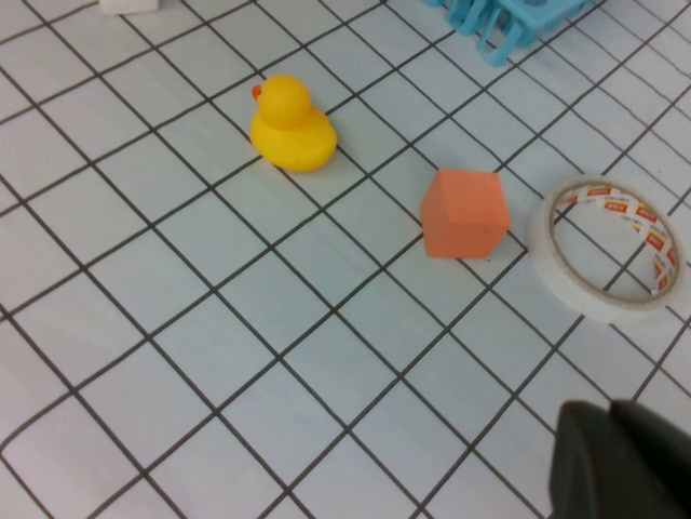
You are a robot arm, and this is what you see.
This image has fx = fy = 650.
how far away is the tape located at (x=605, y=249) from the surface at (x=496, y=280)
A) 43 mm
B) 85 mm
B) 85 mm
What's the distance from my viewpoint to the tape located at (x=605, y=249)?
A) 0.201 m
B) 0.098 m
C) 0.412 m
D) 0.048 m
C) 0.412 m
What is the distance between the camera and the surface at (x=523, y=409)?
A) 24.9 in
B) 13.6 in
B) 13.6 in
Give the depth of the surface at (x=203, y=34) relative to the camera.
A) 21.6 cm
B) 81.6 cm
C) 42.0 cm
C) 42.0 cm
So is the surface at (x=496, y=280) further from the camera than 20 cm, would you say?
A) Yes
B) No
A) Yes
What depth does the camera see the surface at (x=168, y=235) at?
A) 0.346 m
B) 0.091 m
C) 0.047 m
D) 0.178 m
A) 0.346 m
